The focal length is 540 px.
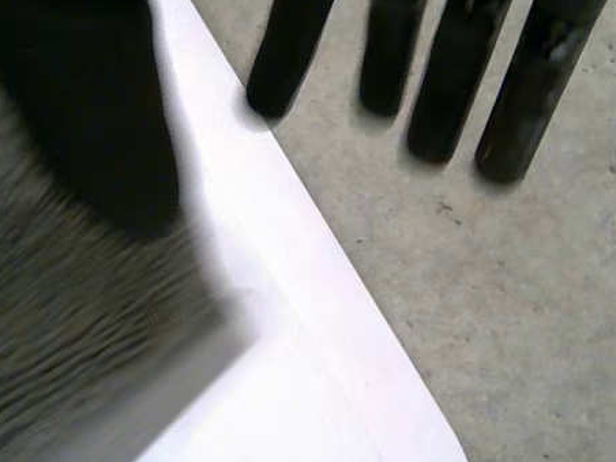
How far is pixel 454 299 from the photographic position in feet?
1.685

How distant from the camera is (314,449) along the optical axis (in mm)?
311

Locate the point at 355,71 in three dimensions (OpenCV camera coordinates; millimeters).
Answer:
(45, -152, 505)

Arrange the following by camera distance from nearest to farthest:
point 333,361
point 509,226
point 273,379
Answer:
point 273,379 < point 333,361 < point 509,226

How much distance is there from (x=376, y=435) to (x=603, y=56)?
14.10 inches

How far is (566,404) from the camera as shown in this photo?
1.634 ft

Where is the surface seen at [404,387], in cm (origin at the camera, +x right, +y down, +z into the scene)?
(8.6, 14.0, 48.5)

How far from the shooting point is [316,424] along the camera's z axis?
1.075 feet

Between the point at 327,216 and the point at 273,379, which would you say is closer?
the point at 273,379

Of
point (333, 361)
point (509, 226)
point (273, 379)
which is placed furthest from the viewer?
point (509, 226)

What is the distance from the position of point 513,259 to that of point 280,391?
281mm

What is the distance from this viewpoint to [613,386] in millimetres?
483

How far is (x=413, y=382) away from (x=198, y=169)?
0.967ft

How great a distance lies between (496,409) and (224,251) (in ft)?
1.108

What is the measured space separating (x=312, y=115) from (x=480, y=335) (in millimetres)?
267

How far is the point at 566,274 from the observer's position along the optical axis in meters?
0.479

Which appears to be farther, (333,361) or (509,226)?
(509,226)

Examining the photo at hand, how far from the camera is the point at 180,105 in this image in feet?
1.279

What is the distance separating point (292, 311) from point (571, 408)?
30.5cm

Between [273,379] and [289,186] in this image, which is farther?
[289,186]

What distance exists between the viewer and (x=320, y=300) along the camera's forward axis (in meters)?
0.424

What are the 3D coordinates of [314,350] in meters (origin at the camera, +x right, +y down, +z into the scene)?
(0.004, 0.082, 0.371)

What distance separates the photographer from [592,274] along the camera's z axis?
47.2cm
